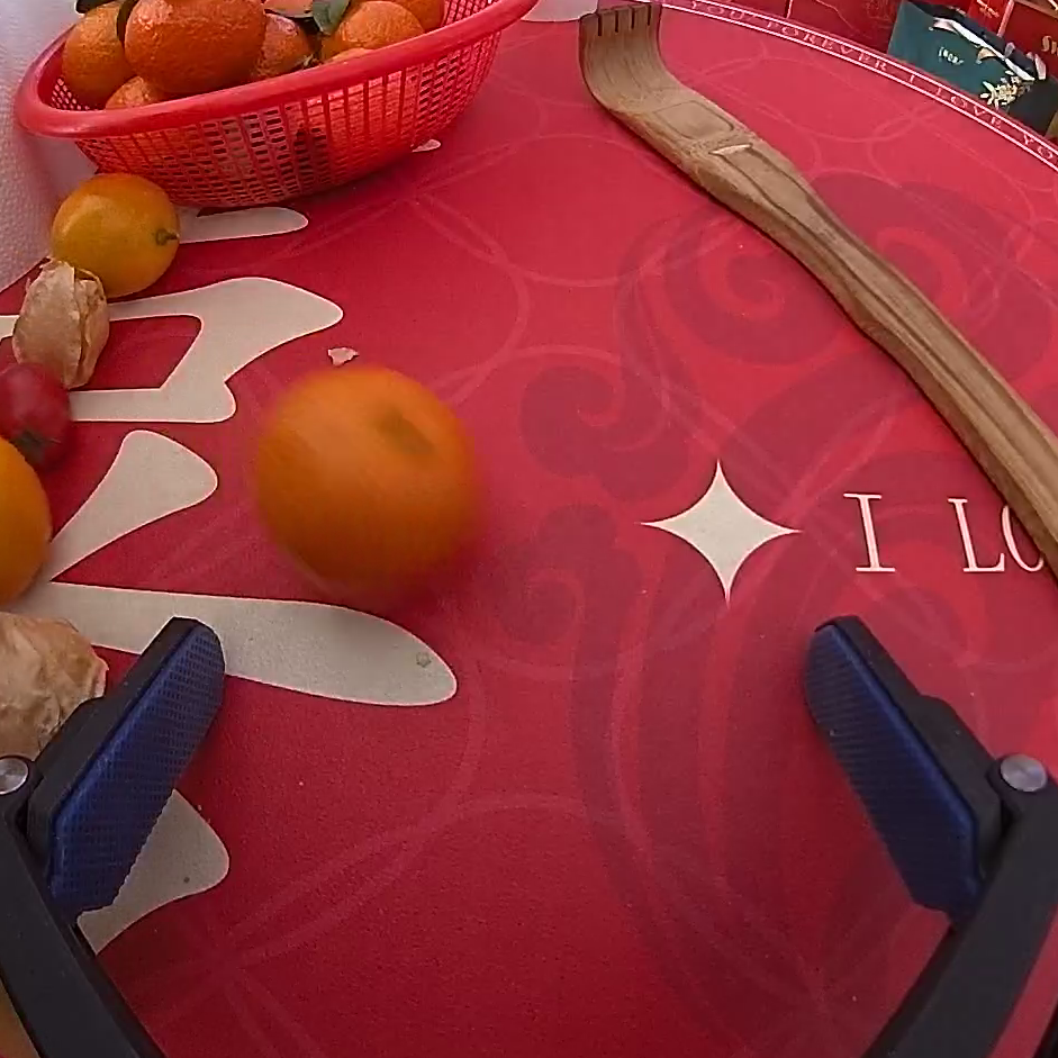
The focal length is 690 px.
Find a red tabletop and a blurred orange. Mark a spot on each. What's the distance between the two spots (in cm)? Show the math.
Red tabletop: at (642, 844), depth ≈ 9.4 cm
Blurred orange: at (367, 479), depth ≈ 9.7 cm
Offset in the image plane ≈ 7.2 cm
Depth offset = 9.7 − 9.4 = 0.3 cm
Total distance = √(offset in the image plane² + depth offset²) = √(7.2² + 0.3²) = 7.2 cm
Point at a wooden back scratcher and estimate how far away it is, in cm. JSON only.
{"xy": [923, 361], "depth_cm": 14.3}
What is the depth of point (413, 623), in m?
0.117
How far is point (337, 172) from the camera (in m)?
0.176
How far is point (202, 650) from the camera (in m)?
0.102
